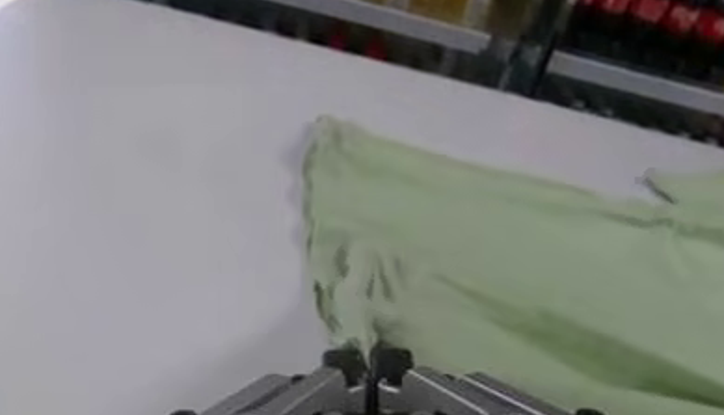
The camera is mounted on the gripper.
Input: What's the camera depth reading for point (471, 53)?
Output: Roughly 1149 mm.
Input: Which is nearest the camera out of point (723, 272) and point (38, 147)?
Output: Point (38, 147).
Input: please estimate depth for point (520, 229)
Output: Roughly 389 mm.
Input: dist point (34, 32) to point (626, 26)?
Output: Roughly 1061 mm.
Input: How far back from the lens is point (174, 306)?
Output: Roughly 257 mm.
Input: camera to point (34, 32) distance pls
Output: Roughly 421 mm.
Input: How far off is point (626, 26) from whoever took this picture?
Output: Roughly 1164 mm.
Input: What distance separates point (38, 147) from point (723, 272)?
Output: Roughly 439 mm.
